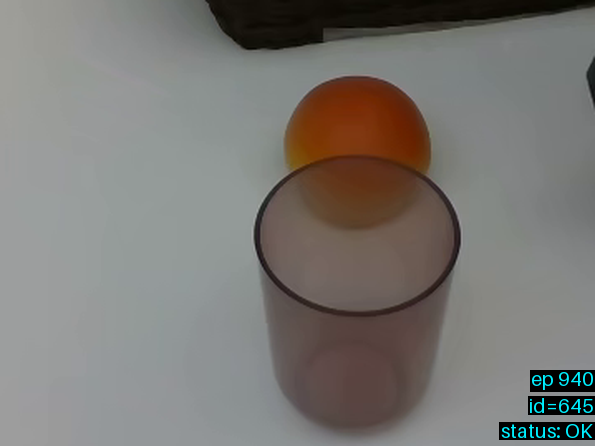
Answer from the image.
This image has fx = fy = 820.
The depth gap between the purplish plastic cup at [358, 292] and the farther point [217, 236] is 8 cm.
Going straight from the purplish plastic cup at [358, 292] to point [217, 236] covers 10 cm.
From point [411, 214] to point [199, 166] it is 16 cm.
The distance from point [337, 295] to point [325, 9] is 19 cm.
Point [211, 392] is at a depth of 36 cm.
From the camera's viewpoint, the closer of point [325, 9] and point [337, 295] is point [337, 295].
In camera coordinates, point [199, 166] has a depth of 43 cm.
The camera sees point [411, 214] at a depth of 30 cm.
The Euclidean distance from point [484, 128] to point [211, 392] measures 20 cm.
